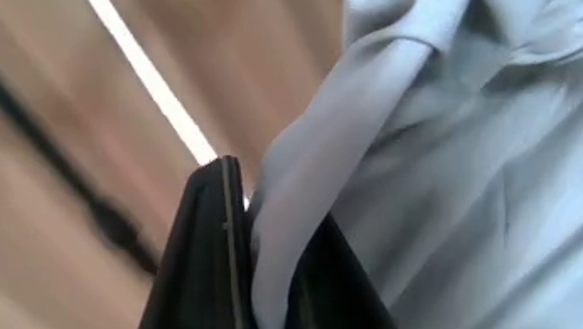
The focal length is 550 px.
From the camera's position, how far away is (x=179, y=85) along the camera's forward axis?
0.690 meters

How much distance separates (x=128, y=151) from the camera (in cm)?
70.6

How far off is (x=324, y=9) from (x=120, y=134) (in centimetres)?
31.2

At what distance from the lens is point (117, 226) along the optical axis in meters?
0.474

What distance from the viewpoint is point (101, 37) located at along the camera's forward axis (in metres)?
0.618

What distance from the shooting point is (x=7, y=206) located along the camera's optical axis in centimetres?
67.5

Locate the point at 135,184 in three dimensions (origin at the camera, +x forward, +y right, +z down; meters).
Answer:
(0.736, -0.216, 0.028)

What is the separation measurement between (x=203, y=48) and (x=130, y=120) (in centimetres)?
12.9

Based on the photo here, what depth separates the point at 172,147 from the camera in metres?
0.729

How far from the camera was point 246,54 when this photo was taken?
71.0 cm

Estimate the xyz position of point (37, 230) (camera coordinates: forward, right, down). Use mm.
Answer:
(710, -350, 90)

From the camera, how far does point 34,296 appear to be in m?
0.764

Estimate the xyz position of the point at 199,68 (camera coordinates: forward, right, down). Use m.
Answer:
(0.688, -0.117, -0.120)

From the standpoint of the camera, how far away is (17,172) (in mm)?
659
